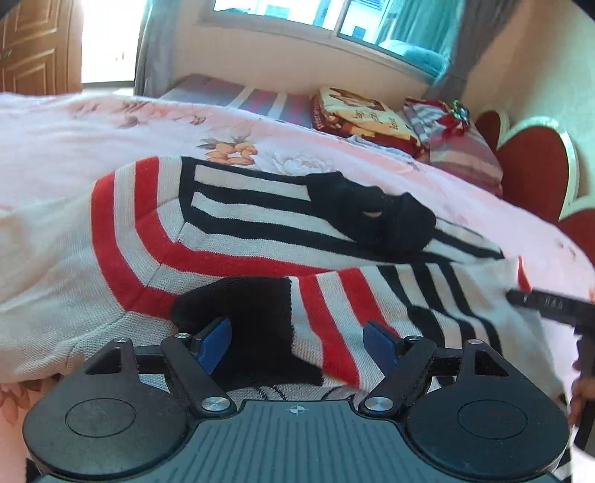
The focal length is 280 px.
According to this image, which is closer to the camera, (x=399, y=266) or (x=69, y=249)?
(x=69, y=249)

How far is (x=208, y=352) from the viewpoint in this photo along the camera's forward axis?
0.349 feet

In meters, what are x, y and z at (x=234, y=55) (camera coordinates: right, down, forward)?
(-0.394, -1.241, 1.342)

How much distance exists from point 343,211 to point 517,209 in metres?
0.493

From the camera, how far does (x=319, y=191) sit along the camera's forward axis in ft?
0.859

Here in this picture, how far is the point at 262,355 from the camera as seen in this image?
137mm

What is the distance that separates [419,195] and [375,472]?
35.2 centimetres

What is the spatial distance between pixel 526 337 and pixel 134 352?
30.3 cm

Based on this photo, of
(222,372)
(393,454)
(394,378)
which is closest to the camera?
(393,454)

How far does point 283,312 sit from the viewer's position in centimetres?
15.1

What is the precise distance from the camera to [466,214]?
350 millimetres

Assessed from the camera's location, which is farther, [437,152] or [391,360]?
[437,152]

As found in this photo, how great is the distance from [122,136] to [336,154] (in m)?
0.275

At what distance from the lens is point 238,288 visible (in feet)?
0.480

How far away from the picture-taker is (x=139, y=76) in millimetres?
1263

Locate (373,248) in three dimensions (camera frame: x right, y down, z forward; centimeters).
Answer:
(6.6, -0.8, 23.7)

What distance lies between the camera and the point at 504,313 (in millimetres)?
211

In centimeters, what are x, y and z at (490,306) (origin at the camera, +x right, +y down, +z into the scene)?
(18.4, 4.7, 21.6)

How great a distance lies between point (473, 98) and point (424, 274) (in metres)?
1.970

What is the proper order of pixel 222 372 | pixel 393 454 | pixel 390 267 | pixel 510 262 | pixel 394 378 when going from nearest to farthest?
pixel 393 454 < pixel 394 378 < pixel 222 372 < pixel 390 267 < pixel 510 262

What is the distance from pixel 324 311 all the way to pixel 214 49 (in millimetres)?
1821

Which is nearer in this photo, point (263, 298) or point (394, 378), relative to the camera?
point (394, 378)

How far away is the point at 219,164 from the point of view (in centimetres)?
25.0
